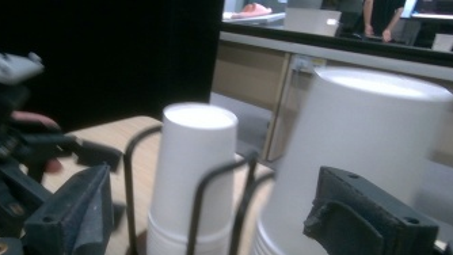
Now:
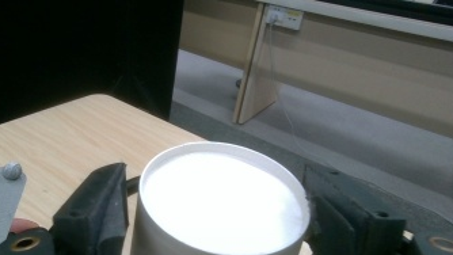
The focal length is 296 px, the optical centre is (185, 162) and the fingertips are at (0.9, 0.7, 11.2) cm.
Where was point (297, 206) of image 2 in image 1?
[231, 120]
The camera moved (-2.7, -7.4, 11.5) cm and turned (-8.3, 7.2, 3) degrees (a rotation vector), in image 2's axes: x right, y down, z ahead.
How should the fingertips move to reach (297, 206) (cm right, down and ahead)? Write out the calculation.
Same point in image 1: (231, 120)
Lens distortion: small
Corrected for the turn = (231, 120) rotated by (8.3, -7.2, -3) degrees = (191, 74)
Disparity in y = 74 - 206 = -132 px
Pixels from centre = 74 - 162 = -88 px
Depth = (focal length * move down - pixels from centre * move ahead) / disparity = (296 * (-7.4) - (-88) * 11.5) / (-132) = (-2190.4 - (-1012)) / (-132) = -1178.4 / (-132) = 8.9 cm
Right of the camera = (x - centre x) * depth / focal length = (297 - 185) * 8.9 / 296 = 3.4 cm
Down from the camera = (y - centre y) * depth / focal length = (206 - 162) * 8.9 / 296 = 1.3 cm
Offset = (right, down, depth) - fingertips = (3.4, 1.3, 8.9) - (0.9, 0.7, 11.2) = (2.5, 0.6, -2.3) cm
Would the fingertips close on that exact spot? maybe
